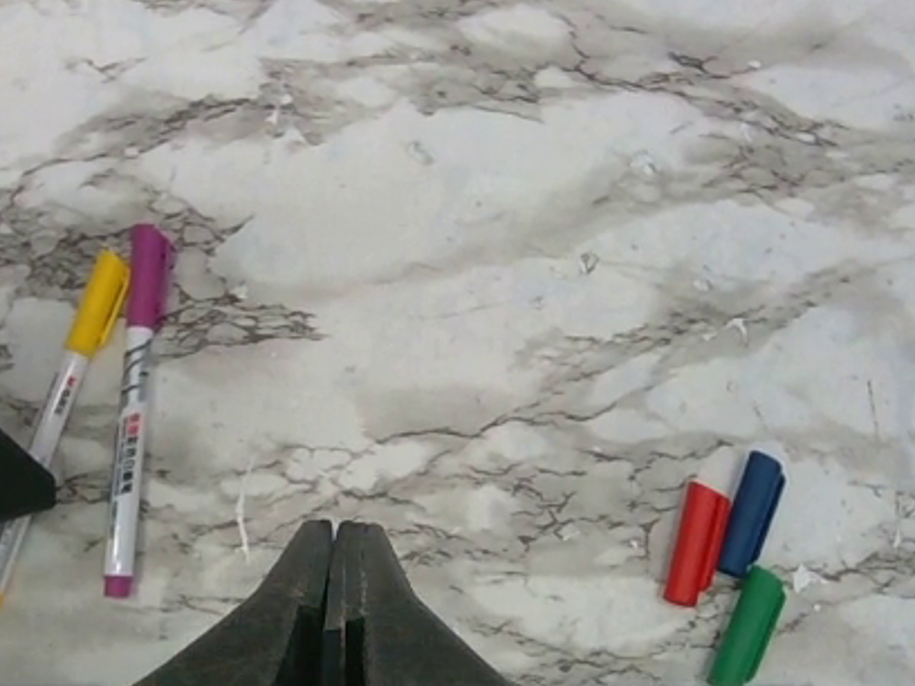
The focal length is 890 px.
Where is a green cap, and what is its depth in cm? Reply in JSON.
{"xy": [761, 604], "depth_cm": 28.3}
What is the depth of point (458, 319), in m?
0.327
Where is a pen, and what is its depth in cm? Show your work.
Location: (153, 256)
Edge pixels: (122, 598), (153, 227)
Span in pixels = sqrt((153 - 122)^2 + (598 - 227)^2) = 372 px
Physical span: about 14.0 cm
Depth = focal length * physical span / span in pixels = 890 * 14.0 / 372 = 33.5 cm
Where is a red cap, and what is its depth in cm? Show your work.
Location: (705, 505)
Edge pixels: (685, 603), (710, 490)
Span in pixels = sqrt((710 - 685)^2 + (603 - 490)^2) = 116 px
Physical span: about 3.8 cm
Depth = focal length * physical span / span in pixels = 890 * 3.8 / 116 = 29.2 cm
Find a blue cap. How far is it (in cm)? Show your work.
Location: (761, 487)
Edge pixels: (731, 575), (770, 458)
Span in pixels = sqrt((770 - 731)^2 + (575 - 458)^2) = 123 px
Physical span: about 4.1 cm
Depth = focal length * physical span / span in pixels = 890 * 4.1 / 123 = 29.7 cm
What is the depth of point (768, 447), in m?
0.304
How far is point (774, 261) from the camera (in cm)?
31.9
